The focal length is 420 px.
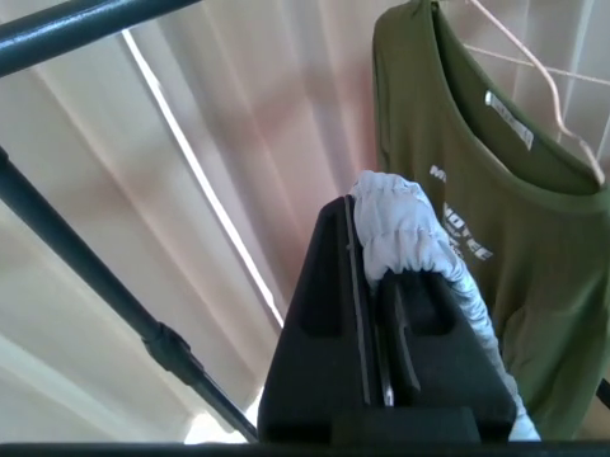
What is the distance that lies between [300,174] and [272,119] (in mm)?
105

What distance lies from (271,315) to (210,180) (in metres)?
0.364

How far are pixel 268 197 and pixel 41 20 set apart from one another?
415 millimetres

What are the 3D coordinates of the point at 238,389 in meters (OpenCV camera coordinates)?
(-0.156, 0.378, 0.980)

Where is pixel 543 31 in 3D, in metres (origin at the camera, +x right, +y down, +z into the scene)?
(0.399, -0.332, 0.665)

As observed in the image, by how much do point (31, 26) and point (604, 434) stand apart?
1270mm

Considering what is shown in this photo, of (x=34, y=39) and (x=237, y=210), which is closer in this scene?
(x=34, y=39)

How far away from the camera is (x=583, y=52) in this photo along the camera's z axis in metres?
0.720

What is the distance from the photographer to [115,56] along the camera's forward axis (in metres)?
0.446

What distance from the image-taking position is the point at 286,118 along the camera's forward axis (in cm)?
56.8

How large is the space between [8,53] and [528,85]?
0.780 meters

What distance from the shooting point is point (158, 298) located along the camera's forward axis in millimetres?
693

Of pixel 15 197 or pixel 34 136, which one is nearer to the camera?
pixel 15 197

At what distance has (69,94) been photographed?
0.455m

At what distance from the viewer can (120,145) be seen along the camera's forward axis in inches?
20.00

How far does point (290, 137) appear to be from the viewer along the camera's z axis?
58.9 cm

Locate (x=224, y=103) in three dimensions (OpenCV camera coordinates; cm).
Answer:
(-10.0, -15.7, 52.3)

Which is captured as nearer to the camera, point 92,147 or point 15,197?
point 15,197

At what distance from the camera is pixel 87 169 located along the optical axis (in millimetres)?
516

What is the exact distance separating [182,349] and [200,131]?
0.269 metres

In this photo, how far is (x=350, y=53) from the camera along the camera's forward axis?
54.9 cm
